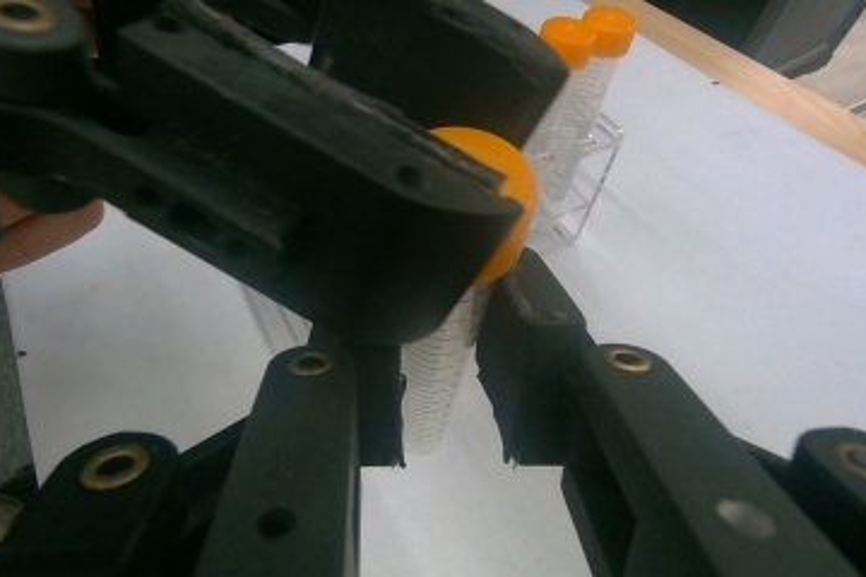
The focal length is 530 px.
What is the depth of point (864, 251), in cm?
29.8
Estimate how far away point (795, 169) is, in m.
0.342
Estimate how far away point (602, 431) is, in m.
0.077
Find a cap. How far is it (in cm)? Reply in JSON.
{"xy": [566, 32], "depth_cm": 19.0}
